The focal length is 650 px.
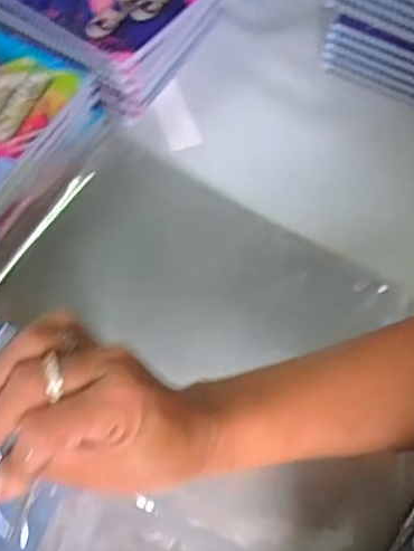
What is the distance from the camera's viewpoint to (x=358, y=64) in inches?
23.89

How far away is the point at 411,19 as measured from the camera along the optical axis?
21.76 inches

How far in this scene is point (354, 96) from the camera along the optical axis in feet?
2.016

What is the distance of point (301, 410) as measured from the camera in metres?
0.324

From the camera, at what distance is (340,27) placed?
59.1cm

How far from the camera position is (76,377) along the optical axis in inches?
10.53

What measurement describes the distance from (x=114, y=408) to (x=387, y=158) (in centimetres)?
41.1

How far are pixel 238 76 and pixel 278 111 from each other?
0.059 meters

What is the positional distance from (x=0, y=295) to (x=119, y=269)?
9.7 cm

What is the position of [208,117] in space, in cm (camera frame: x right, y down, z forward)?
(0.0, -14.0, 59.2)

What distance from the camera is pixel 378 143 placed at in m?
0.593

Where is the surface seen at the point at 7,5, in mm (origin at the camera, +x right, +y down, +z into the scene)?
(-181, -243, 589)

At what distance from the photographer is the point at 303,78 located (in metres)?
0.632

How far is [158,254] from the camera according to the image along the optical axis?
1.775ft

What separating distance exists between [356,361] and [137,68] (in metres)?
0.343

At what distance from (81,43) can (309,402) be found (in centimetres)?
39.3

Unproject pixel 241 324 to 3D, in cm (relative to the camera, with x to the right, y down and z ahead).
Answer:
(2.7, 4.1, 54.0)

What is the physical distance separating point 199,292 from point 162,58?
21.0 centimetres
